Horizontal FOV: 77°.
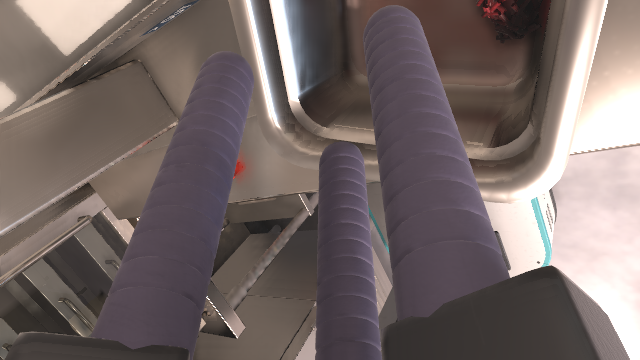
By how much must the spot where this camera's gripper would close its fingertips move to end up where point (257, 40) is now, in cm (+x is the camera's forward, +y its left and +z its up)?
(9.3, 3.6, 4.7)

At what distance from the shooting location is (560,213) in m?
1.281

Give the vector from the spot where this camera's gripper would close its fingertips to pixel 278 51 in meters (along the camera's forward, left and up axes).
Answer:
(0.111, 0.026, 0.047)

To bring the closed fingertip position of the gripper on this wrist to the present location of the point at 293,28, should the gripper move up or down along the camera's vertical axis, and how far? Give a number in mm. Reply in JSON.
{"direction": "up", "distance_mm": 61}

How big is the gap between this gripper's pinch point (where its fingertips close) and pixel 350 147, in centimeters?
2.5

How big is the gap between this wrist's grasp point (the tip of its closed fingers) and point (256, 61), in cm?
11.2

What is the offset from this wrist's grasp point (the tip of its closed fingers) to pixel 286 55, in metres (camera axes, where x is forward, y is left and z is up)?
(0.114, 0.021, 0.045)

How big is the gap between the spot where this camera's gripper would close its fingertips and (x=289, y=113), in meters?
0.134

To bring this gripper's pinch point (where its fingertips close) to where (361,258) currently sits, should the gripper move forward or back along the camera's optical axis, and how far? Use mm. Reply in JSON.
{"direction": "back", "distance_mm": 22}

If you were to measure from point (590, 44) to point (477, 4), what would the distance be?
10.4 cm

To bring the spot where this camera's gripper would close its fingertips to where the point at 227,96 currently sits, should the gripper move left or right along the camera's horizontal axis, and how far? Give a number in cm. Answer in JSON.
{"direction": "left", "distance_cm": 2.5}

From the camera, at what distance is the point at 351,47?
30.6 cm

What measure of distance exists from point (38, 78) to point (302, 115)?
33.1 centimetres

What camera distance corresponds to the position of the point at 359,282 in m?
0.109

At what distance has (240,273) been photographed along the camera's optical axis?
169.3 centimetres

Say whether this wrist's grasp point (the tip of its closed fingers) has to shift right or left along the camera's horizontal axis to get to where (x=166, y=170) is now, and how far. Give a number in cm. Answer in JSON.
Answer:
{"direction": "left", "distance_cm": 3.3}

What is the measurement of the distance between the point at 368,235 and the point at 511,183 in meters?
0.114

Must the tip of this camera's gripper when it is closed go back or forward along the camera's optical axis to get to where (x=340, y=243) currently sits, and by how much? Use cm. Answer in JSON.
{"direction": "back", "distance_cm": 2.0}

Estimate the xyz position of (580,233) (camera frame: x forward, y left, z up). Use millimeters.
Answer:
(1287, -830, -170)

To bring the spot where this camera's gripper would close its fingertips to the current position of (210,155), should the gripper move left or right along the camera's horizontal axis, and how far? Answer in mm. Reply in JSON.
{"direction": "left", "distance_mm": 25}
